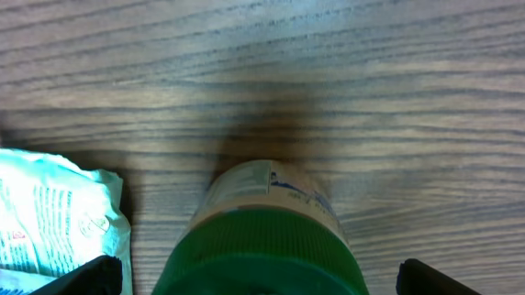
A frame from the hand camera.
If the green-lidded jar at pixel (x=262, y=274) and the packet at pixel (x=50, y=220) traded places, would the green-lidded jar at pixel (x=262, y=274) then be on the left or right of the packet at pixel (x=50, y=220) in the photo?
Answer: left
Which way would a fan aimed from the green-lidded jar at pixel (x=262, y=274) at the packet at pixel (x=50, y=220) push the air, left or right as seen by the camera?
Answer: left
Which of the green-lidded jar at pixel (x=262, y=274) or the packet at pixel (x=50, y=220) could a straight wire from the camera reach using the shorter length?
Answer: the green-lidded jar
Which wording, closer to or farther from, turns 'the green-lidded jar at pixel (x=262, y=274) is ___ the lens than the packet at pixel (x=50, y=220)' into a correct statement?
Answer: closer to
